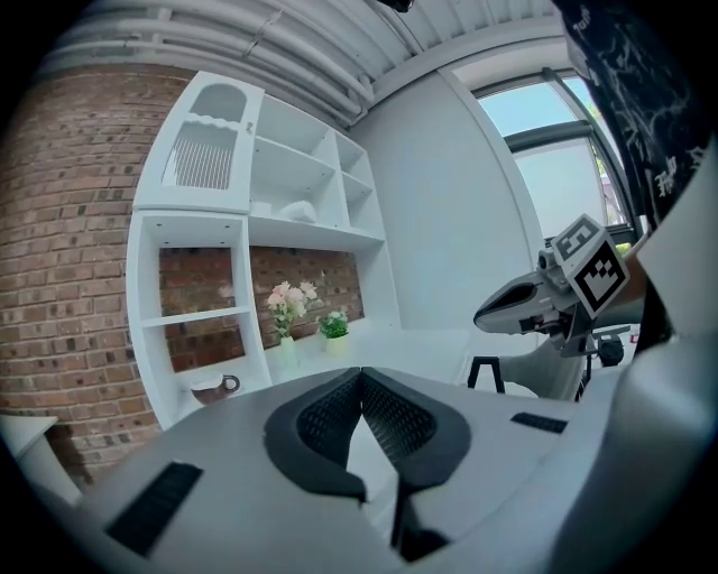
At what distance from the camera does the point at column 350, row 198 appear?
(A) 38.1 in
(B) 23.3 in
(A)

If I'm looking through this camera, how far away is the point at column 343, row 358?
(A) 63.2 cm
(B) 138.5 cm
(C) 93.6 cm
(A)

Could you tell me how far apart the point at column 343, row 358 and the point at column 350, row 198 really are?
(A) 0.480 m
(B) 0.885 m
(B)

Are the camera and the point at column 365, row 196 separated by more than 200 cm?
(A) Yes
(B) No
(B)

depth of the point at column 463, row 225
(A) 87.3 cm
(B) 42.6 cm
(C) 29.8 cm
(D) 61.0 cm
(A)

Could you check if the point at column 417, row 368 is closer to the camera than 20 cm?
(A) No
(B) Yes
(A)

